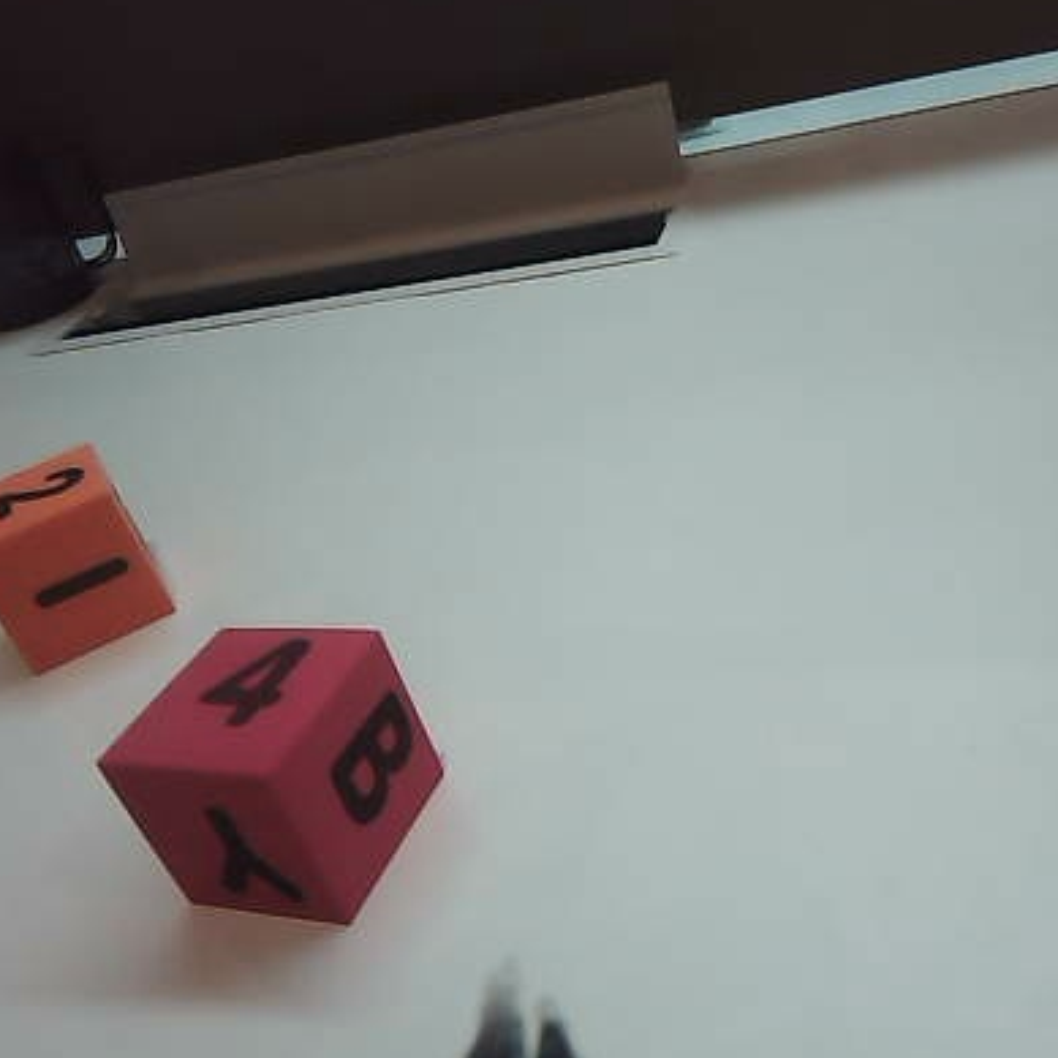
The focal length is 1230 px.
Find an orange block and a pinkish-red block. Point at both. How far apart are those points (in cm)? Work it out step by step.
Orange block: pixel (50, 545), depth ~ 41.1 cm
Pinkish-red block: pixel (281, 768), depth ~ 27.4 cm
Difference across the image ~ 12.7 cm
Depth difference = 41.1 - 27.4 = 13.7 cm
Total distance = sqrt(difference across the image**2 + depth difference**2) = sqrt(12.7**2 + 13.7**2) = 18.7 cm
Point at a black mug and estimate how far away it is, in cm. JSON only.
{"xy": [9, 205], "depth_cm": 75.9}
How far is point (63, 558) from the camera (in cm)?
41.5
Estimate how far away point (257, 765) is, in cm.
27.4
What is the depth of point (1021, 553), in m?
0.351
